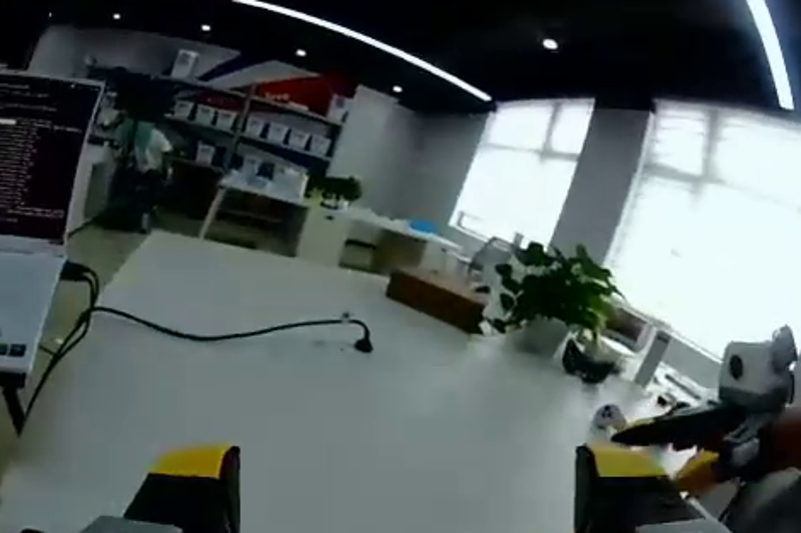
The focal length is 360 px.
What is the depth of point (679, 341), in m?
2.068
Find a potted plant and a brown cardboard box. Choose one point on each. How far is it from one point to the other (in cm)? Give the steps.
Potted plant: pixel (558, 295), depth ≈ 107.9 cm
Brown cardboard box: pixel (433, 295), depth ≈ 109.6 cm
Gap across the image ≈ 39.2 cm
Depth gap = 109.6 - 107.9 = 1.7 cm
Distance = √(gap across the image² + depth gap²) = √(39.2² + 1.7²) = 39.2 cm
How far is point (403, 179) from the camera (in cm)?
623.0
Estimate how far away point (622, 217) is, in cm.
271.3
